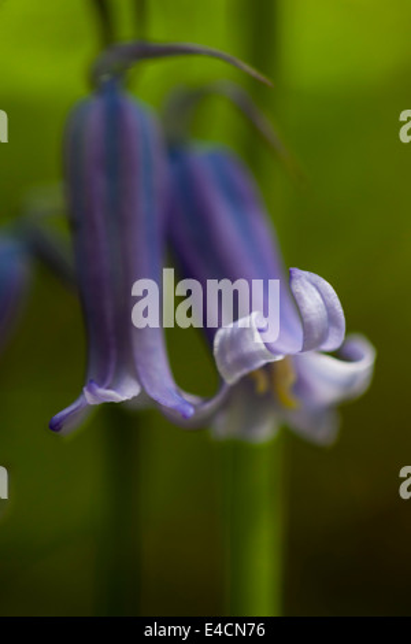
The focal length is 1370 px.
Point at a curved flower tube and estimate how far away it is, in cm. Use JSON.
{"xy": [118, 251], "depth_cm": 7.6}
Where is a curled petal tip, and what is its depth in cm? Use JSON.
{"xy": [318, 311], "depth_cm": 6.9}
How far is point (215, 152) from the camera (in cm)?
8.4
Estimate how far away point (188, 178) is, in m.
0.082
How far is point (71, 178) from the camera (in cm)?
7.7
